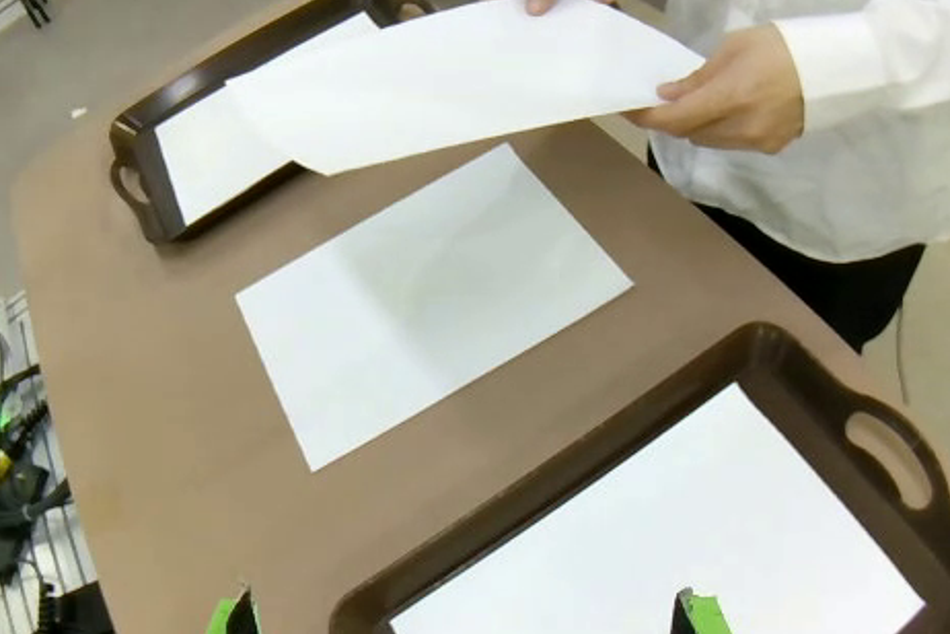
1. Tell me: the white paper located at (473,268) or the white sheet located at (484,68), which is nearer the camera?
The white sheet is nearer the lens.
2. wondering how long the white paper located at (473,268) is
Around 29.3cm, longest side.
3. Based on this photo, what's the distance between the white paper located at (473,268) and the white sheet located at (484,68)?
approx 18.5cm
